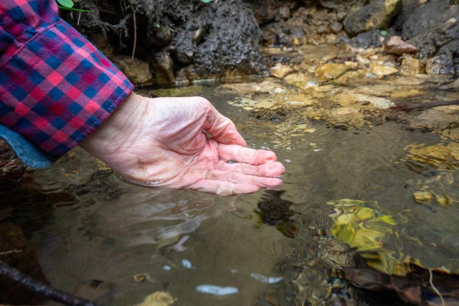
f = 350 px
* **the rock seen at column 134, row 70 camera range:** 23.7 inches.
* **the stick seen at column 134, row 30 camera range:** 22.4 inches.
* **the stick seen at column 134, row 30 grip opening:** 0.2 inches.
